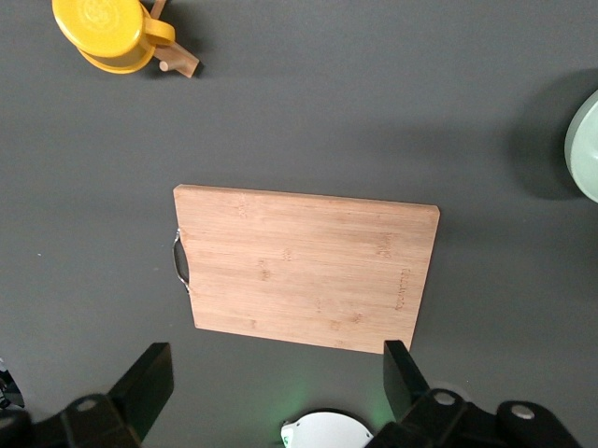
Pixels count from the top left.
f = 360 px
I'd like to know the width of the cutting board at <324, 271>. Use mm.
323 mm.
